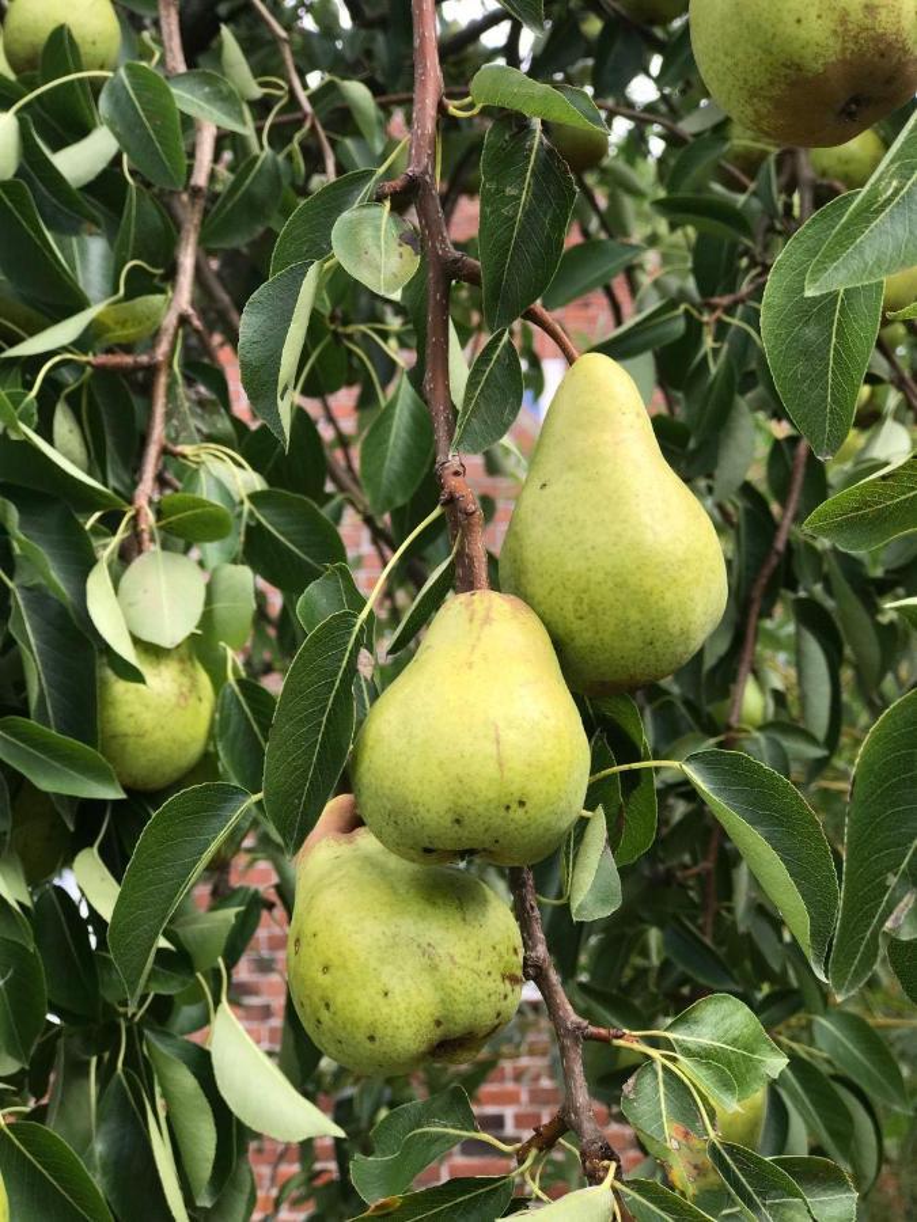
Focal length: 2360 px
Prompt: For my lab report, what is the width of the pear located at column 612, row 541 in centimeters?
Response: 6.5

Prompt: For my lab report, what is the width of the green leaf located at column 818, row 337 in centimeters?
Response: 3.3

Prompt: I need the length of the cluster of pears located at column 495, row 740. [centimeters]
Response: 22.0

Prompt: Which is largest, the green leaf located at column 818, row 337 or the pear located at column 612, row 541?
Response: pear

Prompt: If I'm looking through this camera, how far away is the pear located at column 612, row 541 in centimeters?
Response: 71.6

